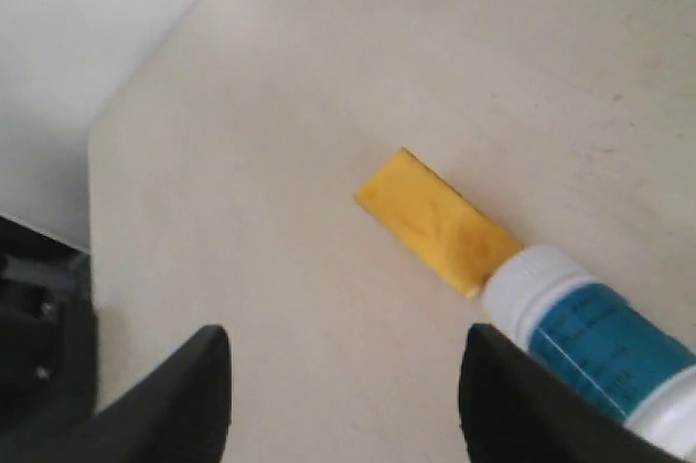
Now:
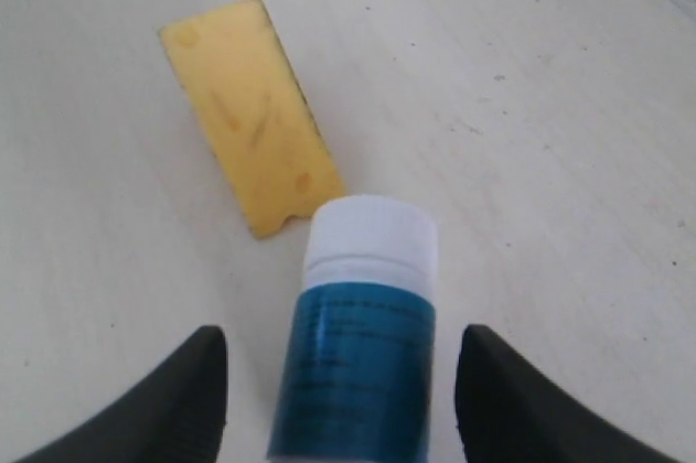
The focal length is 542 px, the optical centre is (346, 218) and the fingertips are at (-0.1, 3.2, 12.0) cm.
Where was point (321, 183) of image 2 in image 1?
[497, 245]
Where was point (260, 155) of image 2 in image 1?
[446, 244]
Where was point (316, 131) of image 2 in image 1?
[477, 212]
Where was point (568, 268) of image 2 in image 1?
out of view
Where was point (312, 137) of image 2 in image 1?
[476, 217]
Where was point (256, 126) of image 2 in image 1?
[434, 226]
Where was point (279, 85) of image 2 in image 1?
[438, 193]
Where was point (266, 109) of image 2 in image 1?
[436, 212]
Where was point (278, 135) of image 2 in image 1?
[451, 225]
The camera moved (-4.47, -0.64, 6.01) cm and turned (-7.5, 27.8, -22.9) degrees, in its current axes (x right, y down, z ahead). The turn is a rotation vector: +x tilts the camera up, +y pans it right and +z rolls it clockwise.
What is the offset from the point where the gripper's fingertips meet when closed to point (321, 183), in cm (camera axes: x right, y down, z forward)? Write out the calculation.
Same point in image 1: (497, 245)
Lens distortion: small
With the camera's turn undone = (497, 245) rotated by (7.5, -27.8, 22.9) degrees = (227, 178)
Disparity in x = 227 − 321 = -94 px
Pixels from centre = 227 − 346 = -119 px
Depth = (focal length × move right − pixels from centre × move ahead) / disparity = (542 × (-4.47) − (-119) × 6.01) / (-94) = (-2422.74 − (-715.19)) / (-94) = -1707.55 / (-94) = 18.2 cm
Right of the camera = (x − centre x) × depth / focal length = (321 − 346) × 18.2 / 542 = -0.8 cm
Down from the camera = (y − centre y) × depth / focal length = (183 − 218) × 18.2 / 542 = -1.2 cm
Offset = (right, down, depth) − fingertips = (-0.8, -1.2, 18.2) − (-0.1, 3.2, 12.0) = (-0.7, -4.4, 6.2) cm
Would the fingertips close on that exact spot? no
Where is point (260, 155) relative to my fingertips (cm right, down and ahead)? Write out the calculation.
Same point in image 1: (446, 244)
Lens distortion: small
With the camera's turn undone = (446, 244) rotated by (7.5, -27.8, 22.9) degrees = (179, 157)
Disparity in x = 179 − 260 = -81 px
Pixels from centre = 179 − 346 = -167 px
Depth = (focal length × move right − pixels from centre × move ahead) / disparity = (542 × (-4.47) − (-167) × 6.01) / (-81) = (-2422.74 − (-1003.67)) / (-81) = -1419.07 / (-81) = 17.5 cm
Right of the camera = (x − centre x) × depth / focal length = (260 − 346) × 17.5 / 542 = -2.8 cm
Down from the camera = (y − centre y) × depth / focal length = (155 − 218) × 17.5 / 542 = -2.0 cm
Offset = (right, down, depth) − fingertips = (-2.8, -2.0, 17.5) − (-0.1, 3.2, 12.0) = (-2.7, -5.2, 5.5) cm
Would the fingertips close on that exact spot? no
